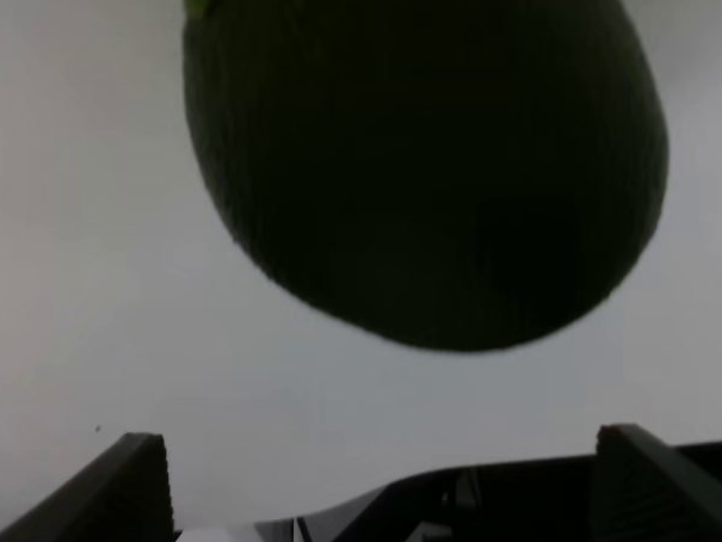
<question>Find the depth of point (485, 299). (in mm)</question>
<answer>107 millimeters</answer>
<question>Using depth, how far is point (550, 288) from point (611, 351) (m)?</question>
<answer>0.125 meters</answer>
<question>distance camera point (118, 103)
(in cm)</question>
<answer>15.2 centimeters</answer>
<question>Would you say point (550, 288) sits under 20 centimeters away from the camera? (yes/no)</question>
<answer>yes</answer>
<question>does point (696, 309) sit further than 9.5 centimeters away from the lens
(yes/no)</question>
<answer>yes</answer>
